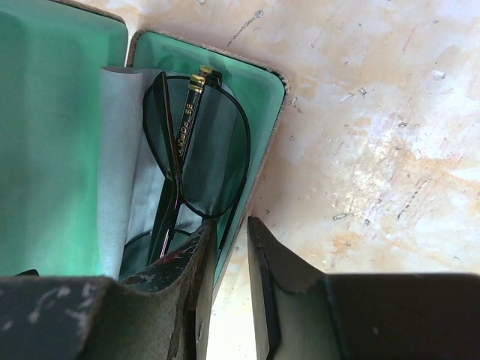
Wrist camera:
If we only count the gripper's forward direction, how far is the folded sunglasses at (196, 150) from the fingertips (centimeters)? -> Around 1.8 cm forward.
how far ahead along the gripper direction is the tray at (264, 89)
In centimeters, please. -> Roughly 2.4 cm ahead of the tips.
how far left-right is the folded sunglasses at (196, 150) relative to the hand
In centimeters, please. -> Close to 1.6 cm to the left.
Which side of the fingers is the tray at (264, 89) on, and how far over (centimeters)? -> About 1.4 cm to the right.
